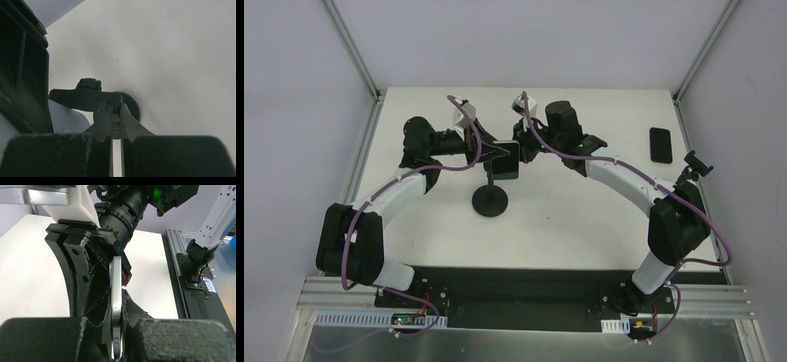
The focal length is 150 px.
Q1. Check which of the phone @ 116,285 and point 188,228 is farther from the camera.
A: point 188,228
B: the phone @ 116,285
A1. A

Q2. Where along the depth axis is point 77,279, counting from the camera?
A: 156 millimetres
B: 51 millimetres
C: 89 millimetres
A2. A

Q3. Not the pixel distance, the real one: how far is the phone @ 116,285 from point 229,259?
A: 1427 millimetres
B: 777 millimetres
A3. B

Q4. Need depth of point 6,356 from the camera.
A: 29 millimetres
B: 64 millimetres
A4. A

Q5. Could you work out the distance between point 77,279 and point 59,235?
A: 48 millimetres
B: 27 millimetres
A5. A

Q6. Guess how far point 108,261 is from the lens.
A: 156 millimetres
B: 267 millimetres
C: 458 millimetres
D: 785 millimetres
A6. A

